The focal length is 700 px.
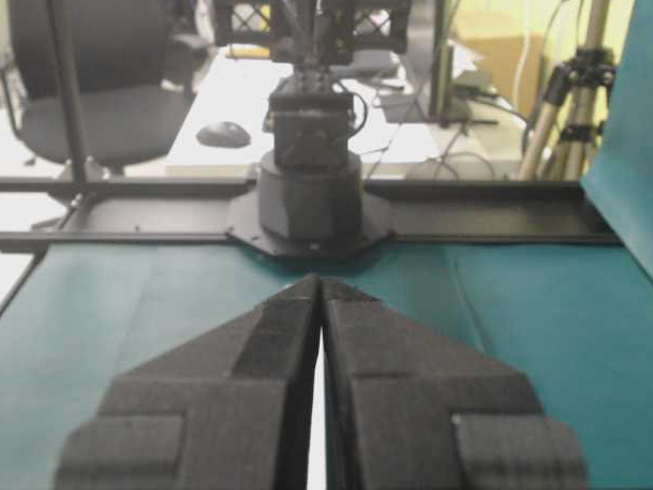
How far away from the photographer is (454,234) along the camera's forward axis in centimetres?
61.6

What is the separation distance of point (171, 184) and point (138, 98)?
47.29 inches

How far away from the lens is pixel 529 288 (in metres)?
0.540

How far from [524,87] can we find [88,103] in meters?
1.483

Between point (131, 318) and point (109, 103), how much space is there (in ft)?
4.638

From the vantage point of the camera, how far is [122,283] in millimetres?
552

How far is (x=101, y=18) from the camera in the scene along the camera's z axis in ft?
5.695

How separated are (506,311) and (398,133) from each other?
2.195 feet

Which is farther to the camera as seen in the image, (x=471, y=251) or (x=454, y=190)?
(x=454, y=190)

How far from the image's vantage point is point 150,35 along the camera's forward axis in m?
1.814

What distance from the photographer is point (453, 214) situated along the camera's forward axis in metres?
0.671

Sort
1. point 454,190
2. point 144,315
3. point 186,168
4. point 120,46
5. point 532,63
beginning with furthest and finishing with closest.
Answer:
point 532,63 > point 120,46 > point 186,168 > point 454,190 > point 144,315

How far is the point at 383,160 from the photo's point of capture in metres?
1.040

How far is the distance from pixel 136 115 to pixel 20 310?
1.275 meters

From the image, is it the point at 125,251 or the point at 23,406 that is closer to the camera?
the point at 23,406

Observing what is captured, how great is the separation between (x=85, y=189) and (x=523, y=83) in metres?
2.039

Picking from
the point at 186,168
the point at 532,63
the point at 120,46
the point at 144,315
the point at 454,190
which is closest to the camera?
the point at 144,315

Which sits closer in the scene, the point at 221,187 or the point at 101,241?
the point at 101,241

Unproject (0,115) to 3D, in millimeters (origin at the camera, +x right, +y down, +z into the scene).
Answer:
(-1277, -509, 2720)

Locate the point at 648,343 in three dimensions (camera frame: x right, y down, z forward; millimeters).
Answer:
(221, 68, 480)

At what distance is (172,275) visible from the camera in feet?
1.841

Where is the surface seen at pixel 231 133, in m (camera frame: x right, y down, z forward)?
(-0.147, -0.172, 1.078)

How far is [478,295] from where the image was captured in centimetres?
53.1
